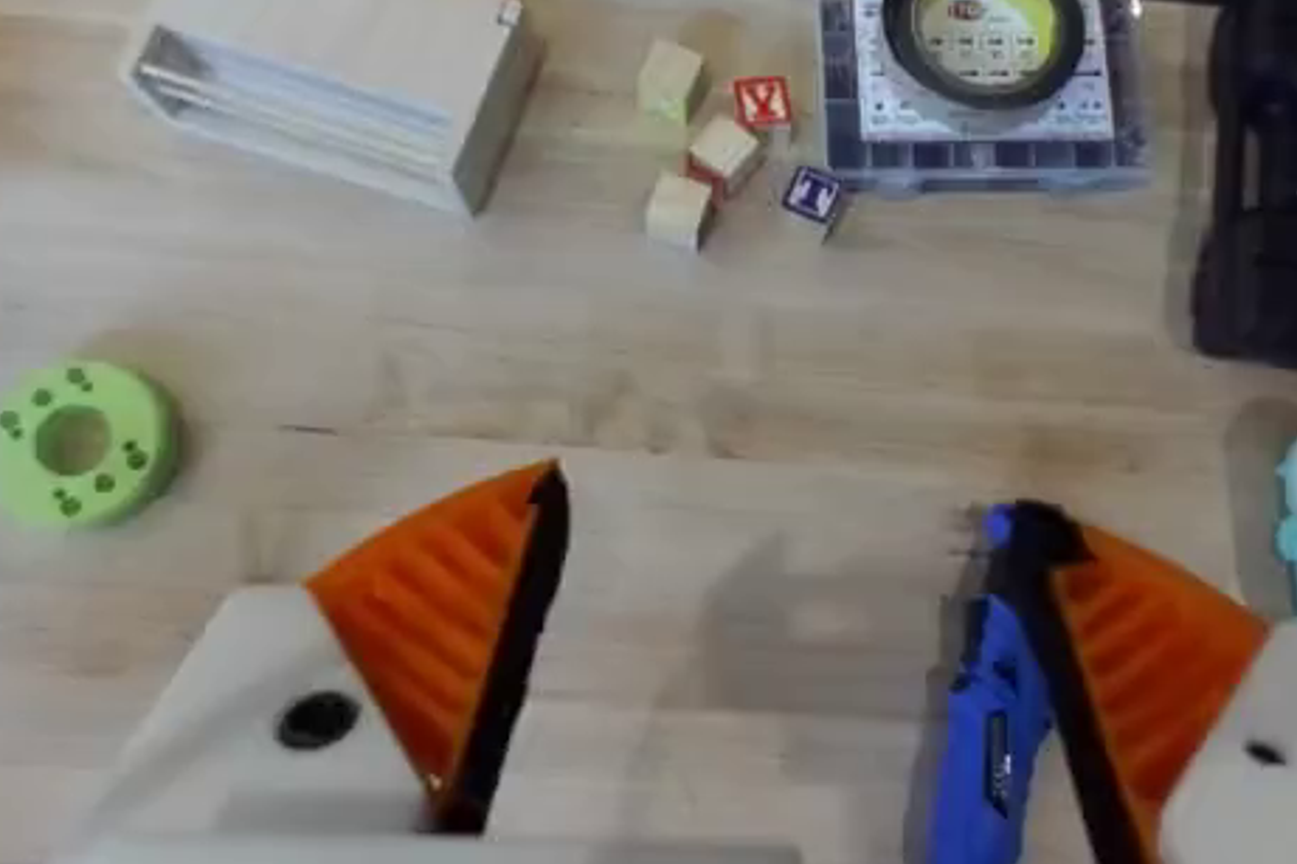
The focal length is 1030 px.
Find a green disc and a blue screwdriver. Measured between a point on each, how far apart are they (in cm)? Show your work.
Green disc: at (82, 451), depth ≈ 54.3 cm
Blue screwdriver: at (997, 690), depth ≈ 52.2 cm
Offset across the image ≈ 49.3 cm
Depth offset = 54.3 − 52.2 = 2.1 cm
Straight-line distance = √(offset across the image² + depth offset²) = √(49.3² + 2.1²) = 49.3 cm
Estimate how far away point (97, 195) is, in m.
0.574
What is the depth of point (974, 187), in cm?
61.0
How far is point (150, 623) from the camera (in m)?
0.532
